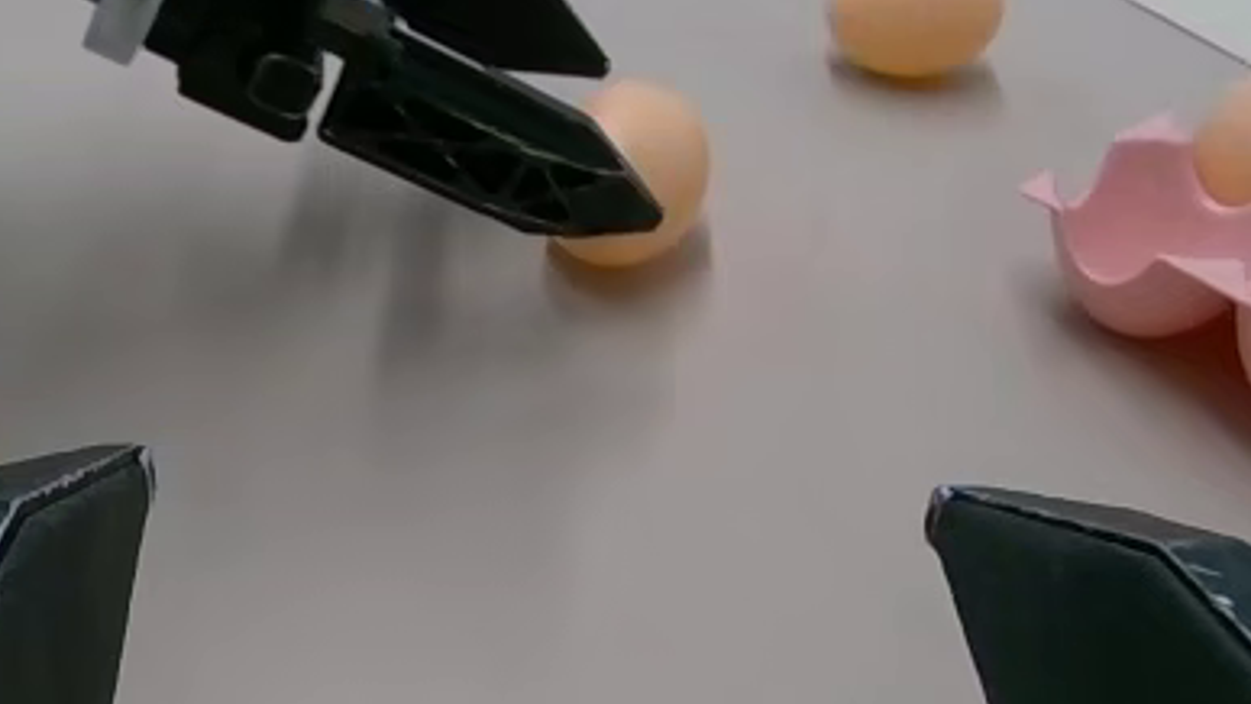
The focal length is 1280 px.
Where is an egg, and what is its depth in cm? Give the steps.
Location: (916, 4)
Edges: (829, 9), (1003, 9)
Apparent span = 1003 - 829 = 174 px
Real span: about 4.8 cm
Distance from the camera = focal length * real span / apparent span = 1280 * 4.8 / 174 = 35.3 cm
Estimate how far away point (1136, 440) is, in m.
0.26
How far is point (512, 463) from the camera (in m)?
0.26
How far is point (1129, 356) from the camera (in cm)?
28.3
